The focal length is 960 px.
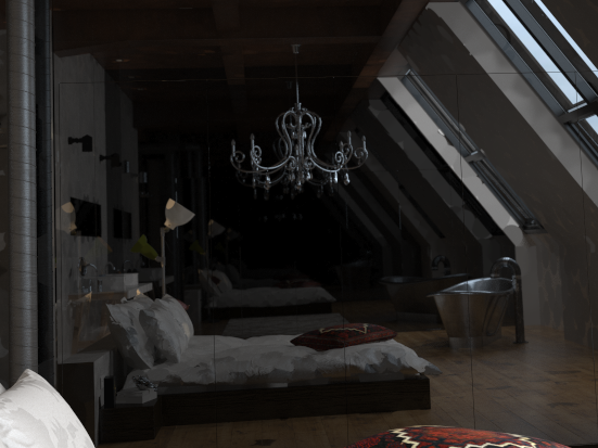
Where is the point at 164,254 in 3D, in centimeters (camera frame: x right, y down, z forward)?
(-68, 15, 499)

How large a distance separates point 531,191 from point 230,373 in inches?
72.3

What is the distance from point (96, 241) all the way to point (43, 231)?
261mm

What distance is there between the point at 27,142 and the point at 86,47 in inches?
24.1

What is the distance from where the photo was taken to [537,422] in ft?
16.6

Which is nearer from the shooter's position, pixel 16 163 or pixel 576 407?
pixel 16 163

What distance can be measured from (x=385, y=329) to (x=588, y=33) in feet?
6.41

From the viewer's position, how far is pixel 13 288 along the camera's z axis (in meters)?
4.72

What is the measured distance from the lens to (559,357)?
506 centimetres

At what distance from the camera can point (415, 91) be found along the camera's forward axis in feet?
16.6

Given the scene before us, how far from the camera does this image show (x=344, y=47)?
5056mm

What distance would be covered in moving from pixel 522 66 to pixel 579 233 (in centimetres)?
95

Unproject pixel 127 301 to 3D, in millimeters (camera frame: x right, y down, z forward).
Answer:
(-858, 383, 4982)

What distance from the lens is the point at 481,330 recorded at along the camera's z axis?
16.6ft

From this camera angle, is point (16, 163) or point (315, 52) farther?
point (315, 52)

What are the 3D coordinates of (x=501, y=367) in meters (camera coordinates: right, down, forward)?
(1.07, 0.75, 5.05)

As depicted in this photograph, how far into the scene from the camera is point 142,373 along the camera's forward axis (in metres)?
4.98

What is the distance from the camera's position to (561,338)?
5.07 m

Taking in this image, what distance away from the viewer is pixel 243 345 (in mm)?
5002

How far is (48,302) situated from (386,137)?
1.91 metres

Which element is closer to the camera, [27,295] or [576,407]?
[27,295]
